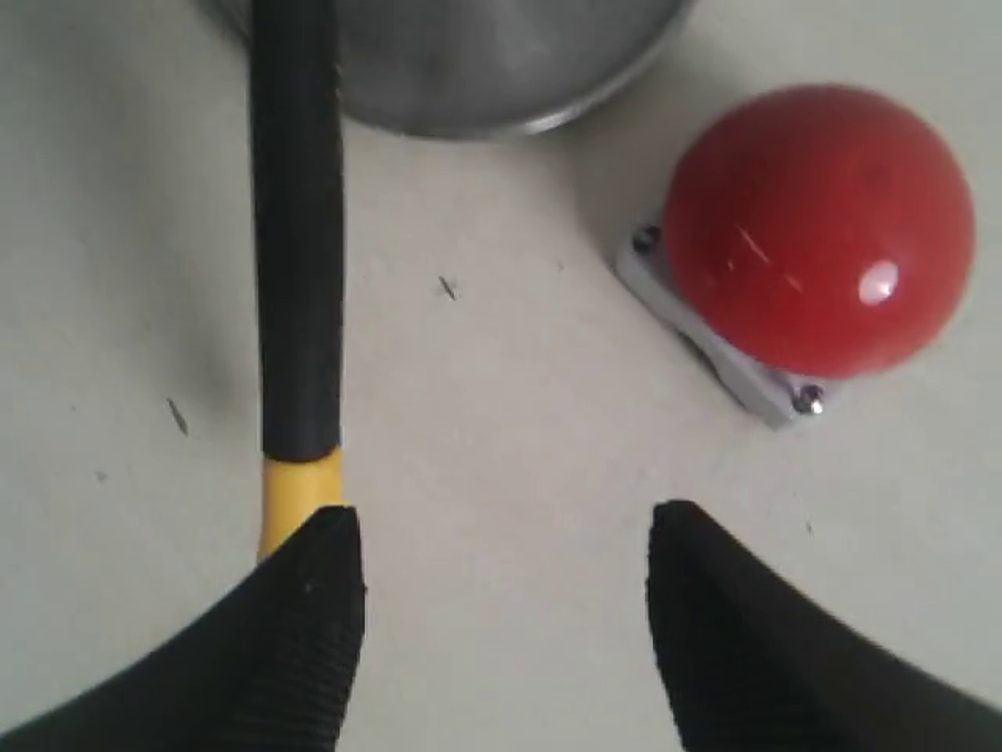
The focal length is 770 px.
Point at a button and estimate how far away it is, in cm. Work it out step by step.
Pixel: (819, 232)
Edge pixels: (717, 123), (932, 338)
Size in pixels = √((932 − 717)² + (338 − 123)²) = 304 px
Physical size ≈ 8.7 cm
Depth = focal length × physical size / size in pixels = 770 × 8.7 / 304 = 22.0 cm
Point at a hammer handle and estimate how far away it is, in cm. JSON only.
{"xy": [298, 234], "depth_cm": 18.2}
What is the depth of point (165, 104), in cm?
29.0
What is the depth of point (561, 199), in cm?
27.9
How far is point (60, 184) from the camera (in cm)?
28.5
